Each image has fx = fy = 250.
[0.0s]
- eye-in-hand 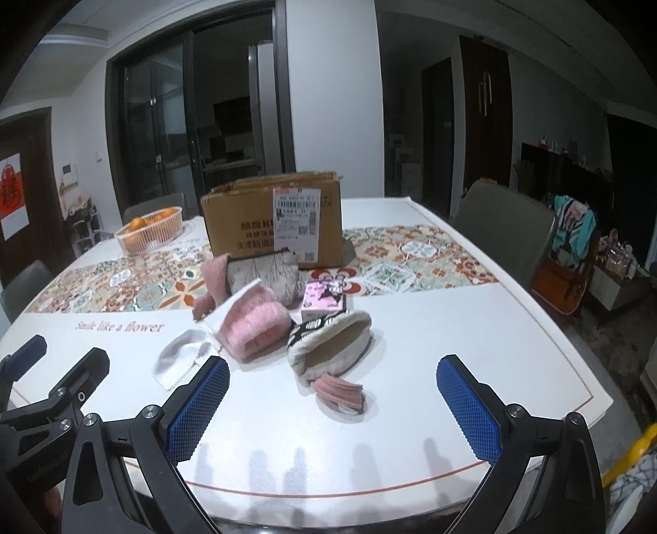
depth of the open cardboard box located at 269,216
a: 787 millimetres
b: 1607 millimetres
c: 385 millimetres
c
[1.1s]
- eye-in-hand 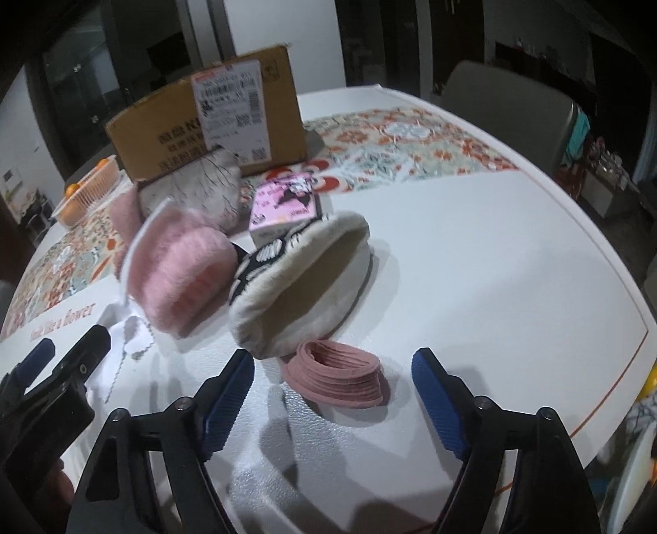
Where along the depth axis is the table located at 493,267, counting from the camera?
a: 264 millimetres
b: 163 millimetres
b
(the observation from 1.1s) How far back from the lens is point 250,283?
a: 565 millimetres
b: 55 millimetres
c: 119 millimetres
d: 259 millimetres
c
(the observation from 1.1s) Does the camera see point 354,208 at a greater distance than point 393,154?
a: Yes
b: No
b
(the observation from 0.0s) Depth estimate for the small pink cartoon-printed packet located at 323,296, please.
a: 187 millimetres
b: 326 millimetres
b
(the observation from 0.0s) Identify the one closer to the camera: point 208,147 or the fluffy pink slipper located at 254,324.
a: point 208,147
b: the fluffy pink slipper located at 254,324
b
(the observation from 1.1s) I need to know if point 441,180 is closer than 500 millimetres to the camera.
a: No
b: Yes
b
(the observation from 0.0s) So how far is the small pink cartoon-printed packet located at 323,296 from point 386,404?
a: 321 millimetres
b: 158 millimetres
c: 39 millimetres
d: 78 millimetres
b
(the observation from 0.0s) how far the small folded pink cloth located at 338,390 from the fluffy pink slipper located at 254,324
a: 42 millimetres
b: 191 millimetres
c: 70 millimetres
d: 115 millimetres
d
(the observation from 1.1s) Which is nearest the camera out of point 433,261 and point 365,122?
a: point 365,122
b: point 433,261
b
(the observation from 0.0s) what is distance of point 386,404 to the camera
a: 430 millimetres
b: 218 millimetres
b
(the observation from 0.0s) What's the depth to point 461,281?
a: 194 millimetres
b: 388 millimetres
b
